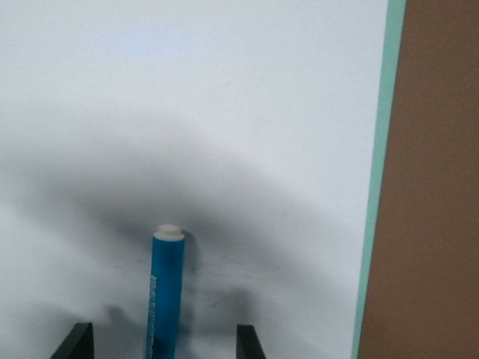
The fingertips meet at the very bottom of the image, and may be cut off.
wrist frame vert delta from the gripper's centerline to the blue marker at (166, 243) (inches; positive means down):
-1.7
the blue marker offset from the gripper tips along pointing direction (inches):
0.6
